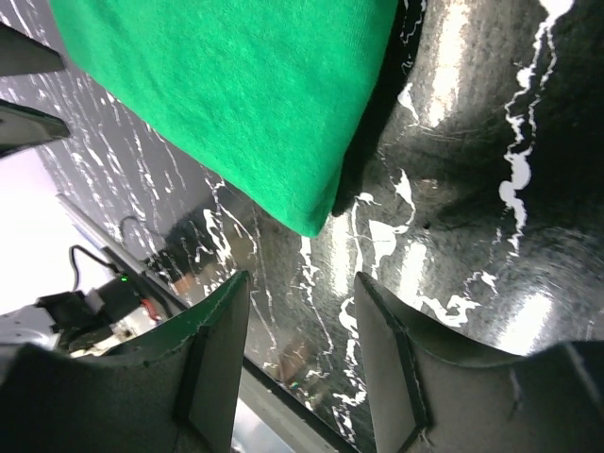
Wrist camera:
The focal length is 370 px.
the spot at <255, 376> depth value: 42.2cm.
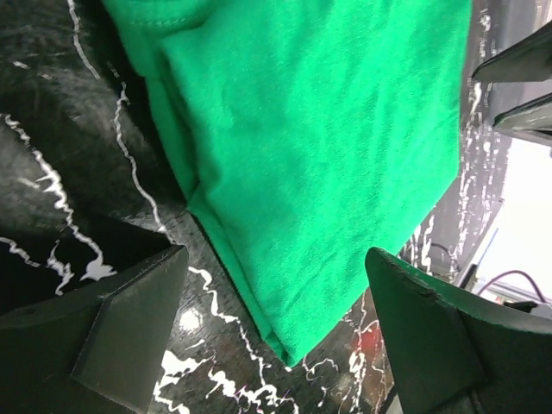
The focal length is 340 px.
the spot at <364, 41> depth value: 17.0cm.
